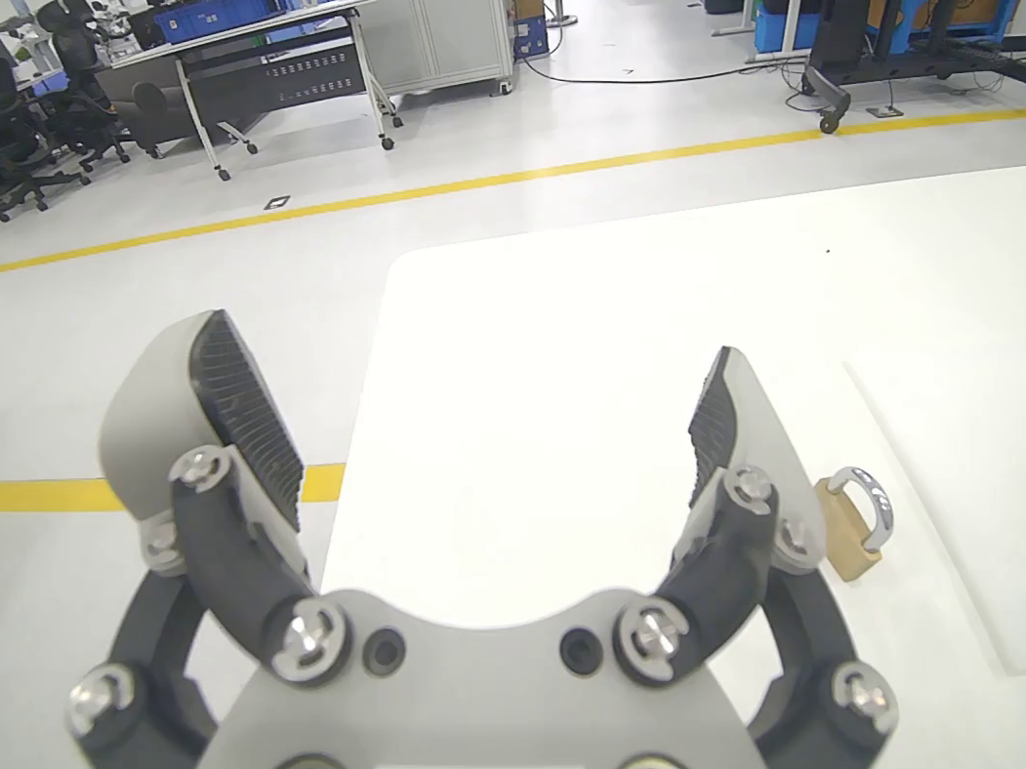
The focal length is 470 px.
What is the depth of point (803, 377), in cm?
32.2
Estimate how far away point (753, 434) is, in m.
0.10
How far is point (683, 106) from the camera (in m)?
2.31
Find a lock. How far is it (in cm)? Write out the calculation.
Position in the image: (849, 525)
Edges: (847, 467), (867, 569)
Size in pixels = sqrt((867 - 847)^2 + (569 - 467)^2) = 104 px
Actual size ≈ 5.1 cm
Distance from the camera = focal length * actual size / size in pixels = 470 * 5.1 / 104 = 23.0 cm
